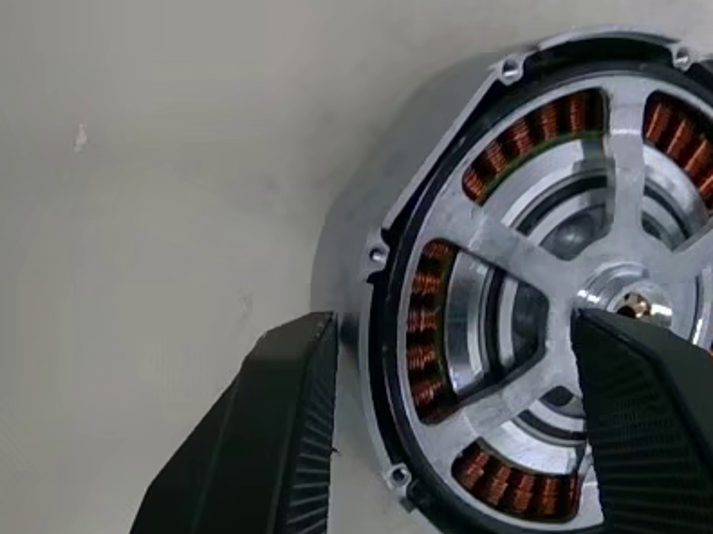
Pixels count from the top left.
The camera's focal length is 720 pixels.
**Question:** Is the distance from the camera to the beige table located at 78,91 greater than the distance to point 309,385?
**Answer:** yes

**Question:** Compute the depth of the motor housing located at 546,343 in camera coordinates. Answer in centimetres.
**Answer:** 10.4 cm

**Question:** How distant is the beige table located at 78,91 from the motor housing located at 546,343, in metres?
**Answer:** 0.083 m

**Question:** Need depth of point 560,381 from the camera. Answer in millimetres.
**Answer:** 104 mm

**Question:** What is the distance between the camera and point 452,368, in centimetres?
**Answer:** 10.5 cm

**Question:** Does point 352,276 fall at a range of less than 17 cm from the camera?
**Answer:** yes

